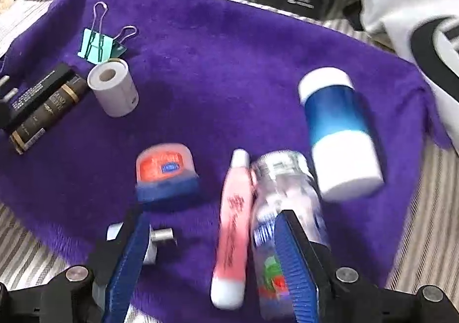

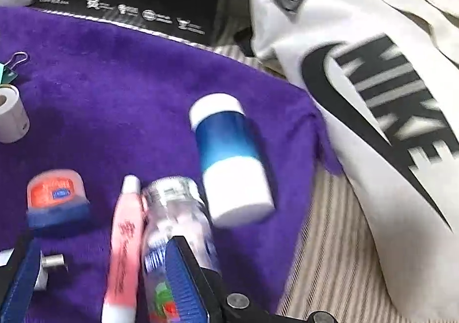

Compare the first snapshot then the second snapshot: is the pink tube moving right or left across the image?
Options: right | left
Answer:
left
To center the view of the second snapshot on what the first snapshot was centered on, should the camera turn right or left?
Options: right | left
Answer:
left
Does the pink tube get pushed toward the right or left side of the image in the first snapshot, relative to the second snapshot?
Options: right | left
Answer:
right
